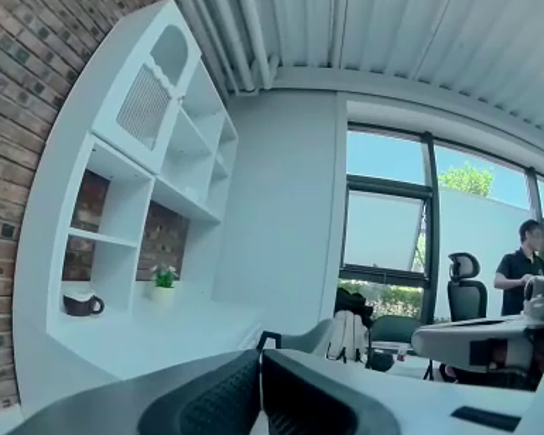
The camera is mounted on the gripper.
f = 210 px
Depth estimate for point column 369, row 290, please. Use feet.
~5.7 ft

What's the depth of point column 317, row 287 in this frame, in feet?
~4.8 ft

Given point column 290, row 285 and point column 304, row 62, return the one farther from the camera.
point column 304, row 62

